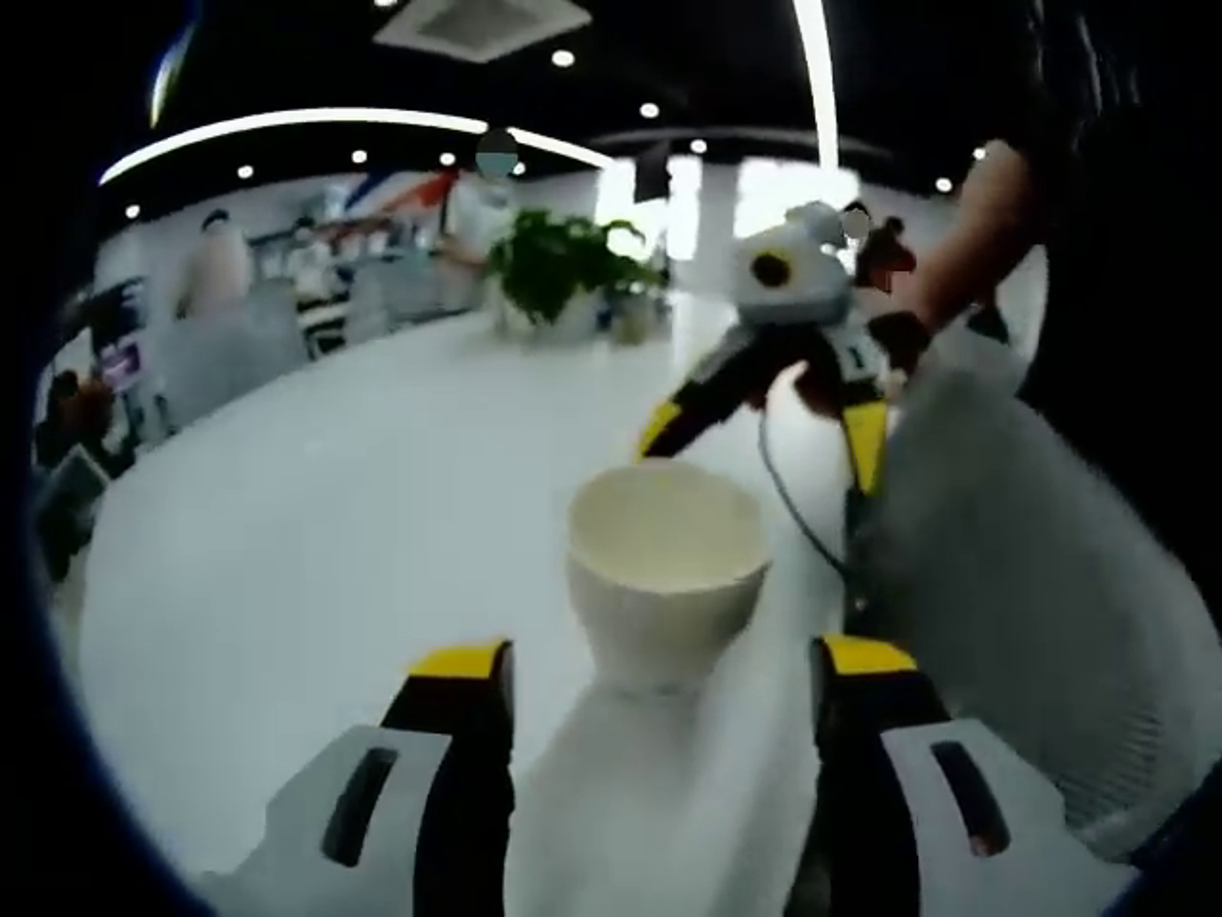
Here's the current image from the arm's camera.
For which would a laser rangefinder at the camera measure a longer light flight time: the green plant at pixel column 548, row 258 or the white paper cup at pixel column 669, row 549?
=> the green plant
If a depth cutoff kept only the closer of the white paper cup at pixel column 669, row 549 and the green plant at pixel column 548, row 258, would the white paper cup at pixel column 669, row 549 be cut out?
=> no
